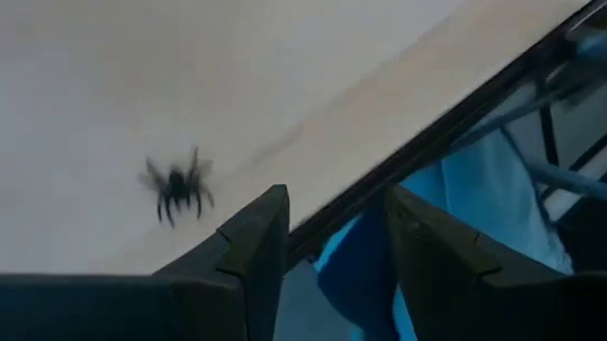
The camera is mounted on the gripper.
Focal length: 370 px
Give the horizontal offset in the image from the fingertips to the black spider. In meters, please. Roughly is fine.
Left: 0.07 m.

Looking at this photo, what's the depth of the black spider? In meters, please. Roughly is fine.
0.17 m.

